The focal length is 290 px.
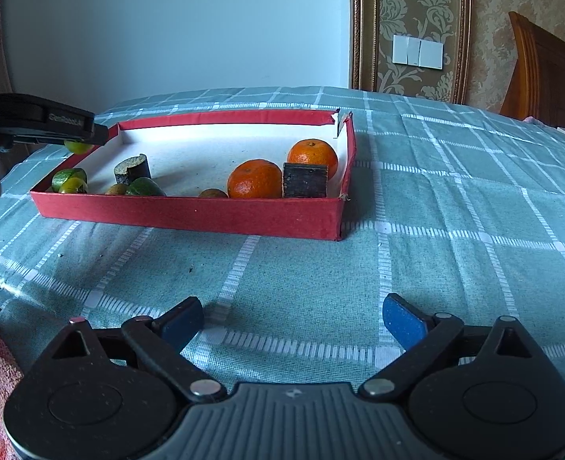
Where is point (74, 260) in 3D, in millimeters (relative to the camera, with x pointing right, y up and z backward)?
(-169, -25, -196)

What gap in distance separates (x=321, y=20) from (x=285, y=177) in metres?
0.773

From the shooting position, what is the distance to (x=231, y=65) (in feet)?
2.586

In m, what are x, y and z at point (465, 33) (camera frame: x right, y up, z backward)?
(0.574, 0.626, -0.645)

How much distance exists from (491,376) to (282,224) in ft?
0.526

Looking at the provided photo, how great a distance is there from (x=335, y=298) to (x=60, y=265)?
21.4cm

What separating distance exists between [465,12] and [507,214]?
0.851m

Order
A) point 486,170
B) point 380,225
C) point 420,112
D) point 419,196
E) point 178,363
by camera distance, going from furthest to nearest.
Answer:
point 420,112
point 486,170
point 419,196
point 380,225
point 178,363

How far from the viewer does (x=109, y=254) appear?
0.658 feet

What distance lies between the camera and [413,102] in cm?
52.0

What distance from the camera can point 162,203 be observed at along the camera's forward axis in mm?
200

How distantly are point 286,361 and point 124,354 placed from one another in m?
0.078

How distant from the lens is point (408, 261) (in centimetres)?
18.3

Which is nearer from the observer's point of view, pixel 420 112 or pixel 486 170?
pixel 486 170

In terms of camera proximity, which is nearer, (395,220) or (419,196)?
(395,220)

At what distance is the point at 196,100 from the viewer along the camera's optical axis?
578mm

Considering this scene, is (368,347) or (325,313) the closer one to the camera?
(368,347)

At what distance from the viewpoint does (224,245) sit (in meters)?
0.203

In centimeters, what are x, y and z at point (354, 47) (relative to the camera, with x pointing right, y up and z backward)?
(19.5, 50.7, -69.3)

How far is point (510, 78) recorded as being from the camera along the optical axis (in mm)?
758

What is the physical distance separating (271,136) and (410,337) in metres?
0.297

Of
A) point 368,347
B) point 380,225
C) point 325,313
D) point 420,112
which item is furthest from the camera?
point 420,112

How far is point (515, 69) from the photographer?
69.1cm
